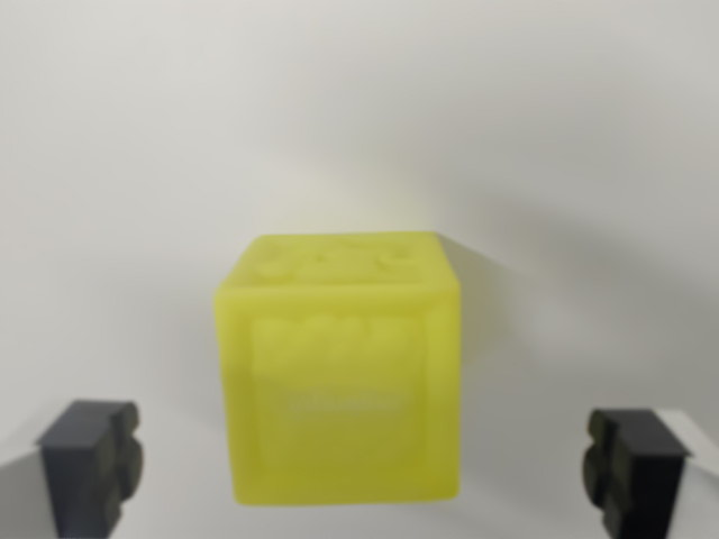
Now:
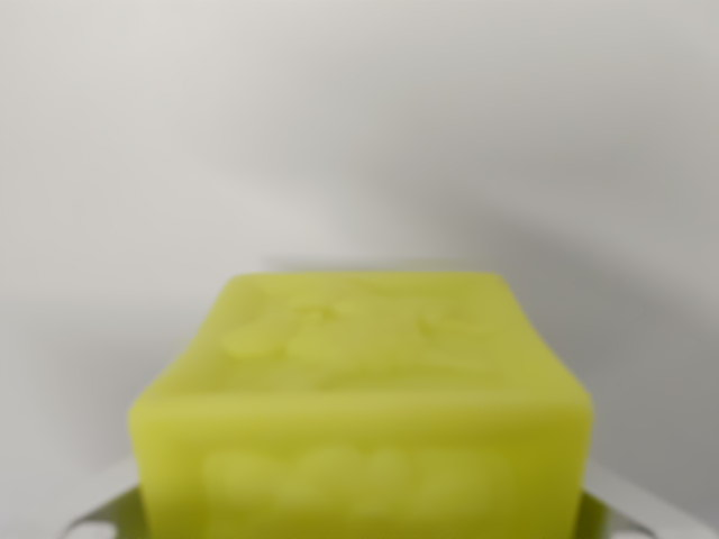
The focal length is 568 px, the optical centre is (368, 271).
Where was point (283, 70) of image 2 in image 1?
[273, 99]
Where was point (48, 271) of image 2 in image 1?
[98, 256]
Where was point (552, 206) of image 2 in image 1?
[482, 196]
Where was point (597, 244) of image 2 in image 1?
[518, 225]
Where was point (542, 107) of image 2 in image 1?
[470, 121]
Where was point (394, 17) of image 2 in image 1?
[355, 57]
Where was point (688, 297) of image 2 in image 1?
[592, 264]
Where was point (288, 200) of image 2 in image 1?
[279, 197]
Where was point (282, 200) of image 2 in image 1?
[275, 197]
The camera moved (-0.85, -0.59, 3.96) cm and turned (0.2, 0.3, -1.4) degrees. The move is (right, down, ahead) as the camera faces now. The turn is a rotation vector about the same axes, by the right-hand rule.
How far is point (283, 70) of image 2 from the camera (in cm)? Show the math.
In image 1: (273, 99)
Lens distortion: small
Corrected for the turn = (273, 99) rotated by (-0.2, -0.3, 1.4) degrees = (274, 99)
Parallax in y = 99 − 70 = 29 px
Pixels from centre = 99 − 271 = -172 px
Depth = (focal length × move down − pixels from centre × move ahead) ÷ parallax = (568 × (-0.59) − (-172) × 3.96) ÷ 29 = (-335.12 − (-681.12)) ÷ 29 = 346 ÷ 29 = 11.9 cm
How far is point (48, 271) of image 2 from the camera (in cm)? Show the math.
In image 1: (98, 256)
Lens distortion: small
Corrected for the turn = (98, 256) rotated by (-0.2, -0.3, 1.4) degrees = (95, 251)
Parallax in x = 95 − 48 = 47 px
Pixels from centre = 95 − 368 = -273 px
Depth = (focal length × move right − pixels from centre × move ahead) ÷ parallax = (568 × (-0.85) − (-273) × 3.96) ÷ 47 = (-482.8 − (-1081.08)) ÷ 47 = 598.28 ÷ 47 = 12.7 cm
